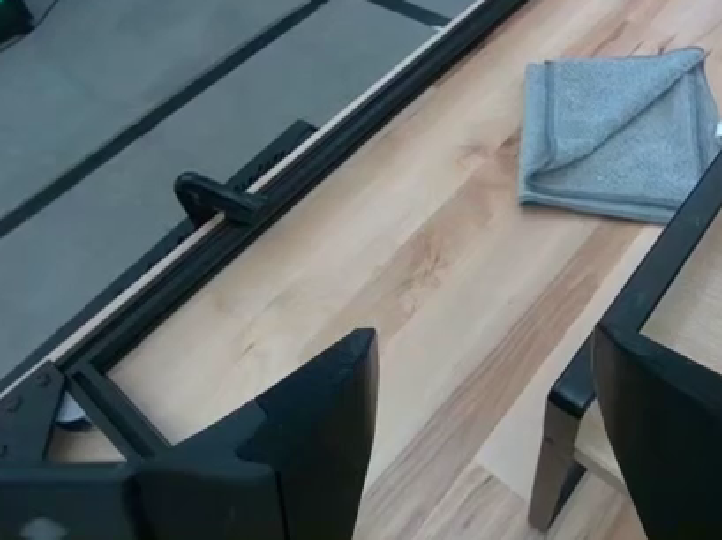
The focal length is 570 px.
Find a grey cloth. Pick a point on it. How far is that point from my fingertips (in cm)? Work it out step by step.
Where the fingertips would meet: pixel (482, 351), depth ≈ 11.0 cm
Grey cloth: pixel (622, 145), depth ≈ 44.0 cm
Ahead = object depth − fingertip depth = 44.0 − 11.0 = 33.0 cm
Right of the fingertips ≈ 13.8 cm
Down from the fingertips ≈ -10.0 cm
Straight-line distance = √(ahead² + right² + down²) = √(33.0² + 13.8² + (-10.0)²) = 37.1 cm
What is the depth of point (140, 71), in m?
1.99
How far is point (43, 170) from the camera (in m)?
1.75
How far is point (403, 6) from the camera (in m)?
2.06
